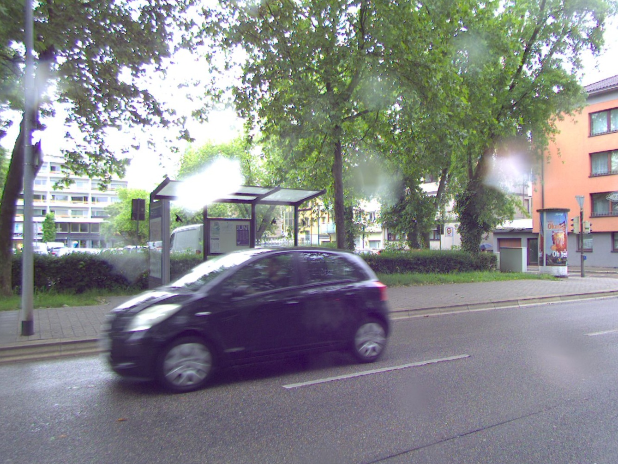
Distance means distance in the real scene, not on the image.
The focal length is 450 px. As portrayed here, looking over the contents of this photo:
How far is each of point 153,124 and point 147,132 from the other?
490mm

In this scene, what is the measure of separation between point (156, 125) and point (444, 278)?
35.5 ft

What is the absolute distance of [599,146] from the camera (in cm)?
3268

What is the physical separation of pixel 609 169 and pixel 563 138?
159 inches

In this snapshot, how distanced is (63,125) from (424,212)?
60.7 feet

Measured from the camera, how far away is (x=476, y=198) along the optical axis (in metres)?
21.0

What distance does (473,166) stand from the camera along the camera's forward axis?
833 inches

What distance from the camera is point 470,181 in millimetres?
21223

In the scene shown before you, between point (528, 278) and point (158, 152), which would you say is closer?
point (158, 152)

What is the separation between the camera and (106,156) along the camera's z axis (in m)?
15.3

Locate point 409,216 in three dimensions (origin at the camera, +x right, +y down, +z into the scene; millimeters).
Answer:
(5772, -835, 26447)

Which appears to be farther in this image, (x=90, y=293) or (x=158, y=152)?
(x=158, y=152)

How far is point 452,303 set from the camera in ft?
36.6

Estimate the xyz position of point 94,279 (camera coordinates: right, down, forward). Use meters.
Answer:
(-6.28, 1.33, 13.06)

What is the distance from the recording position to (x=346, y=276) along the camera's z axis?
6.73 metres

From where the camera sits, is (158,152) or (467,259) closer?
(158,152)

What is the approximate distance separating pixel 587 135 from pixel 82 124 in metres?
33.0

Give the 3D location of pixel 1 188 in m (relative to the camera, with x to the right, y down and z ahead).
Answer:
(-7.46, -1.01, 10.73)

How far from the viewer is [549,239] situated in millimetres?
22441

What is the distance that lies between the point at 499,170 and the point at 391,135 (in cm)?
572

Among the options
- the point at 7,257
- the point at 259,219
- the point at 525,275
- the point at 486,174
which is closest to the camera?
the point at 7,257

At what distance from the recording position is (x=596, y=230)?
3299 cm

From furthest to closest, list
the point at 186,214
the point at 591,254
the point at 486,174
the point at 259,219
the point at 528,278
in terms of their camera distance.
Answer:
the point at 186,214, the point at 259,219, the point at 591,254, the point at 486,174, the point at 528,278
